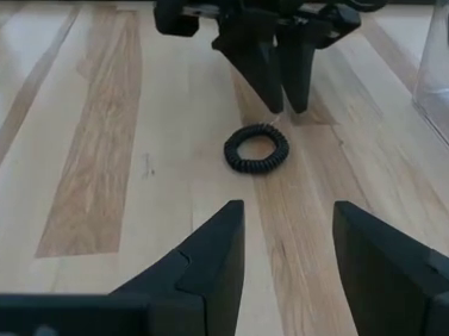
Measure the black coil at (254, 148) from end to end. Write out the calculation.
True span: about 4.8 cm
Opposite edges: (224, 148), (288, 148)
Span in the image = 288 - 224 = 64 px
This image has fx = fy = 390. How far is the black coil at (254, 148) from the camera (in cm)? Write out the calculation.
Depth = focal length * true span / span in the image = 390 * 4.8 / 64 = 29.2 cm
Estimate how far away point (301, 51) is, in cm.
32.2
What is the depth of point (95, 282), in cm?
20.8
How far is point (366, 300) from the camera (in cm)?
8.3
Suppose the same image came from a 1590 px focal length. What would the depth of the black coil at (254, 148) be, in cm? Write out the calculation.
Depth = focal length * true span / span in the image = 1590 * 4.8 / 64 = 119.2 cm
